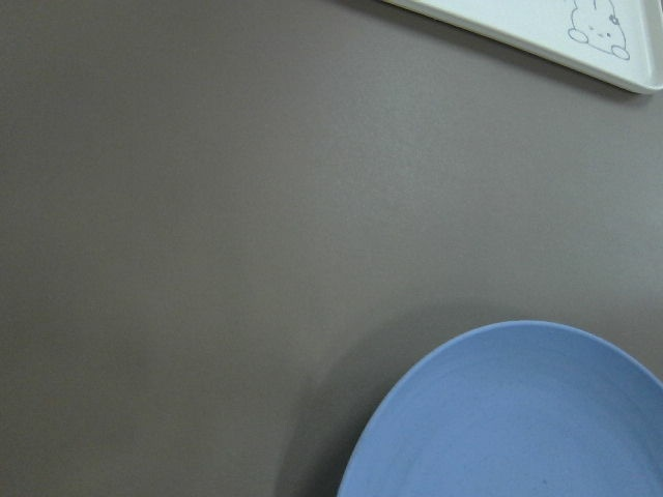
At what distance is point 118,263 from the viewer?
0.716ft

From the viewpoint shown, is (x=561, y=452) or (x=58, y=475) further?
(x=561, y=452)

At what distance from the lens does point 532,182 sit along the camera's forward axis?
30.7 centimetres

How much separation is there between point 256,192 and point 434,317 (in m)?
0.115

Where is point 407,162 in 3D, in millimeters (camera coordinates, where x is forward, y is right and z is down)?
(283, 45, -52)

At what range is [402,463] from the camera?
22.0 cm

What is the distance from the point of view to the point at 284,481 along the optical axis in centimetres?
21.1

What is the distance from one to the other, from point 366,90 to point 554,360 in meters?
0.187

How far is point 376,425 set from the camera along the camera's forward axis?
0.685 ft

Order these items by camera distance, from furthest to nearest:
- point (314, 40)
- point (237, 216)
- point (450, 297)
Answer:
point (314, 40)
point (450, 297)
point (237, 216)

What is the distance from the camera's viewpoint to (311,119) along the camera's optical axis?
27.2 cm

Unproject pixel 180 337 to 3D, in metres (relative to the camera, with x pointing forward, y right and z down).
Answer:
(0.217, -0.068, 0.039)

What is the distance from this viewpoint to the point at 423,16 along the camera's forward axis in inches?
12.73

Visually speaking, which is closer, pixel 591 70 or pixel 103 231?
pixel 103 231

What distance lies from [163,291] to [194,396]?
49mm

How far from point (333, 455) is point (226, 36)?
229mm

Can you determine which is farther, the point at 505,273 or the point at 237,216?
the point at 505,273

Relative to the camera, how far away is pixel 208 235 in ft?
0.769

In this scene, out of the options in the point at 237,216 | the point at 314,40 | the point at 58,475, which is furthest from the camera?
the point at 314,40

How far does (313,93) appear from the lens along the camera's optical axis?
0.278m

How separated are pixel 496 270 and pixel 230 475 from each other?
7.03 inches

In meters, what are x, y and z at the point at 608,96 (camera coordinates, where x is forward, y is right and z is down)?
(0.356, 0.206, -0.114)

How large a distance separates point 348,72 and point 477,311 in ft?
0.522
